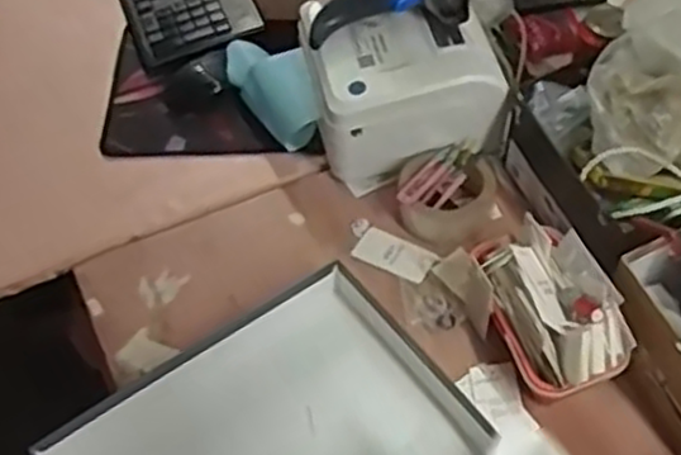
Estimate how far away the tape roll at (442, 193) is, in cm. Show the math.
Edges: (399, 215), (493, 184)
True size ≈ 10.5 cm
Apparent size = √((493 − 399)² + (215 − 184)²) = 99 px
Focal length ≈ 870 px
Distance = focal length × true size / apparent size = 870 × 10.5 / 99 = 92.3 cm
